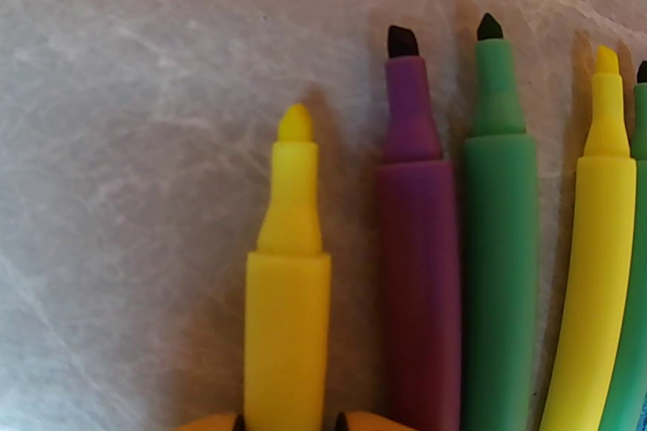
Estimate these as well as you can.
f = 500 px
(1) As the camera sees it, on which side, left or right, is the purple pen seen at (x=417, y=247) free to be touched without a sideways swipe also catching the uncapped yellow pen seen at (x=285, y=283)?
Solution: Right
(2) If the arm swaps the places of the uncapped yellow pen seen at (x=285, y=283) and the purple pen seen at (x=417, y=247), which way does the uncapped yellow pen seen at (x=285, y=283) travel in the image, left or right?
Solution: Right
